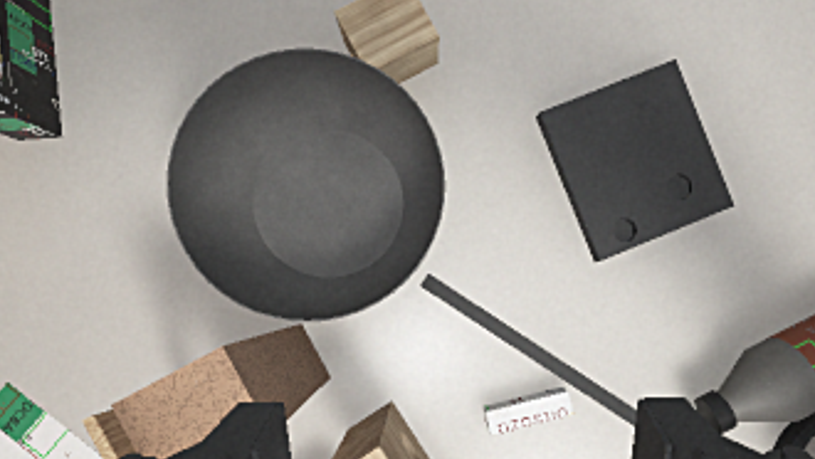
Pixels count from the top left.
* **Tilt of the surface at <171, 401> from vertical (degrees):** 90 deg
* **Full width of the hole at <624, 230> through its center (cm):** 1.9 cm
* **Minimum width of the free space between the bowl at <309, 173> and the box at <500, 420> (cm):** 11.7 cm
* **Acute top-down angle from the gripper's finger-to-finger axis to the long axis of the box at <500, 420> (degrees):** 13 deg
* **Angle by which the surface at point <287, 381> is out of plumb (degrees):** 0 deg
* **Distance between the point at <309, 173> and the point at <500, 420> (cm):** 23.3 cm
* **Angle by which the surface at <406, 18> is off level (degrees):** 0 deg
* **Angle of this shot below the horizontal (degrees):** 83 deg
